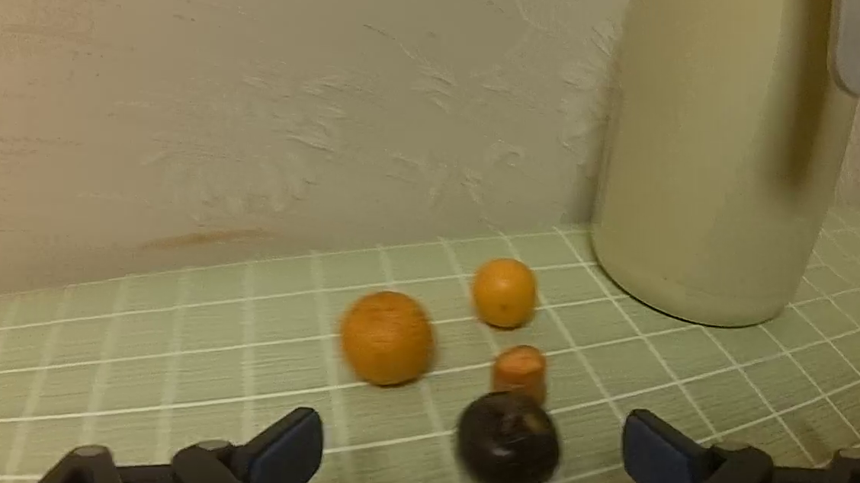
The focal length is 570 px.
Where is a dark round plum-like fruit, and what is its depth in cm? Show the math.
Pixel: (508, 440)
Opposite edges: (456, 445), (558, 435)
Size in pixels = sqrt((558 - 456)^2 + (445 - 435)^2) = 102 px
Real size: about 3.5 cm
Depth = focal length * real size / size in pixels = 570 * 3.5 / 102 = 19.6 cm
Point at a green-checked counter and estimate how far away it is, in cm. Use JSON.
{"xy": [110, 374], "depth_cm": 21.7}
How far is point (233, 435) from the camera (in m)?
0.199
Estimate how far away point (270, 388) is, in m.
0.222
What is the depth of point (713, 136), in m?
0.223
